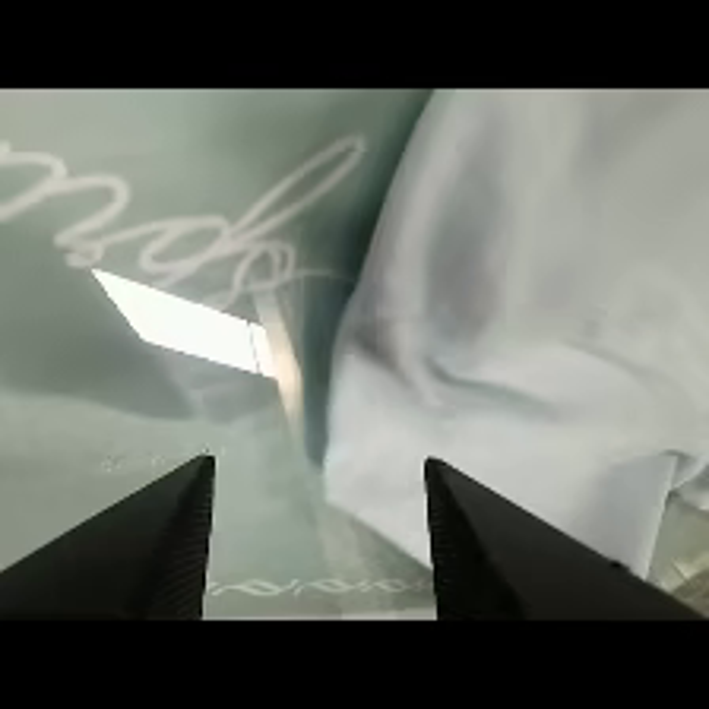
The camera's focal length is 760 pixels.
Query: Which one's further back, the surface at (675, 188) or the surface at (292, 144)?
[A] the surface at (292, 144)
[B] the surface at (675, 188)
Result: [B]
Query: dist the surface at (675, 188) to the surface at (125, 280)?
[A] 282 mm
[B] 143 mm
[C] 72 mm
[D] 557 mm
Result: [B]
Query: What's the camera's distance to the surface at (90, 210)?
[A] 47 mm
[B] 135 mm
[C] 80 mm
[D] 229 mm
Result: [B]
Query: Please estimate how far the surface at (292, 144) lies from the surface at (235, 210).
Result: 17 mm
Query: Please determine how far apart the surface at (90, 210) and the surface at (55, 397) are.
[A] 24 mm
[B] 97 mm
[C] 48 mm
[D] 12 mm
Result: [C]
